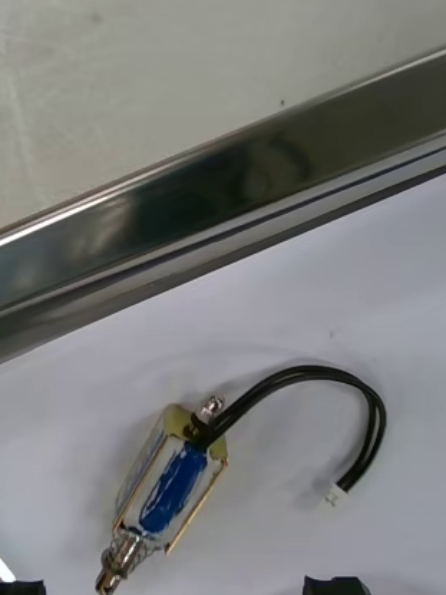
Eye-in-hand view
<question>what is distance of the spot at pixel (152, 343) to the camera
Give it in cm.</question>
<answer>It's 12.7 cm away.</answer>
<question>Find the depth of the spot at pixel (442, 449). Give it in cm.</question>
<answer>It's roughly 14.2 cm from the lens.</answer>
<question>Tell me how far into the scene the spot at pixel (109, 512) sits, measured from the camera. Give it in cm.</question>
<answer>Looks like 14.0 cm.</answer>
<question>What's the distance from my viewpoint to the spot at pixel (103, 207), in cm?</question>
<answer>Approximately 9.0 cm.</answer>
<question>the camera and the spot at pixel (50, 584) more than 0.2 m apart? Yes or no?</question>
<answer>No</answer>
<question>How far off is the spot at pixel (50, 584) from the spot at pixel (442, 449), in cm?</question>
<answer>Looks like 10.9 cm.</answer>
